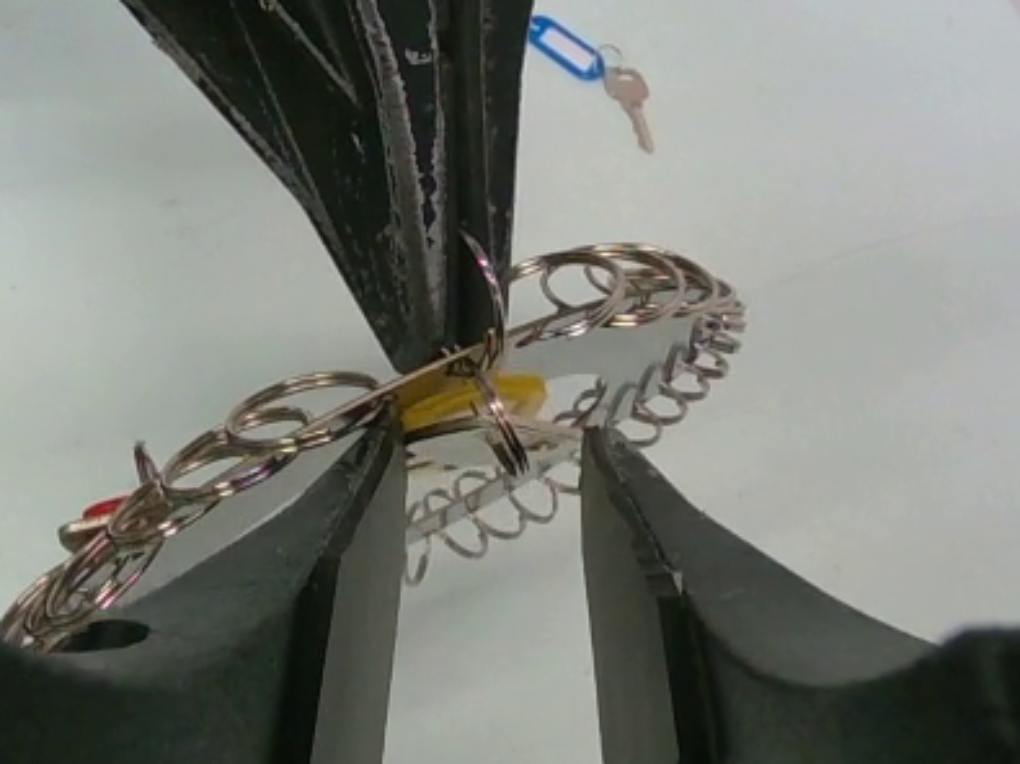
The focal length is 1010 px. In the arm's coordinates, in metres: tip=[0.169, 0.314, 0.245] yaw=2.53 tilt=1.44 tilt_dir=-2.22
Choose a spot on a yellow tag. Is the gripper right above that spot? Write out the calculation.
Yellow tag: pixel (471, 398)
Spot straight below the gripper: (485, 456)
Offset right in the picture: about -0.004 m
Offset up in the picture: about 0.006 m
Picture right, in the arm's axes = (cos(yaw), sin(yaw)) = (cos(2.53), sin(2.53)) = (-0.819, 0.574)
Picture up, in the arm's axes = (-sin(yaw), cos(yaw)) = (-0.574, -0.819)
Move = offset right * picture right + offset up * picture up = -0.004 * (-0.819, 0.574) + 0.006 * (-0.574, -0.819) = (0.000, -0.007) m
New position = tip + move = (0.169, 0.314) + (0.000, -0.007) = (0.169, 0.307) m
Distance to move = sqrt(0.000^2 + (-0.007)^2) = 0.007 m
Lined up (within 0.02 m)? 0.007 < 0.02, so yes
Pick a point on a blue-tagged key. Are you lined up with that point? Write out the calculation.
Blue-tagged key: pixel (571, 47)
Spot straight below the gripper: (485, 456)
Offset right in the picture: about 0.116 m
Offset up in the picture: about 0.346 m
Picture right, in the arm's axes = (cos(yaw), sin(yaw)) = (cos(2.53), sin(2.53)) = (-0.819, 0.574)
Picture up, in the arm's axes = (-sin(yaw), cos(yaw)) = (-0.574, -0.819)
Move = offset right * picture right + offset up * picture up = 0.116 * (-0.819, 0.574) + 0.346 * (-0.574, -0.819) = (-0.294, -0.217) m
New position = tip + move = (0.169, 0.314) + (-0.294, -0.217) = (-0.125, 0.097) m
Distance to move = sqrt((-0.294)^2 + (-0.217)^2) = 0.365 m
Lined up (within 0.02 m)? 0.365 >= 0.02, so no
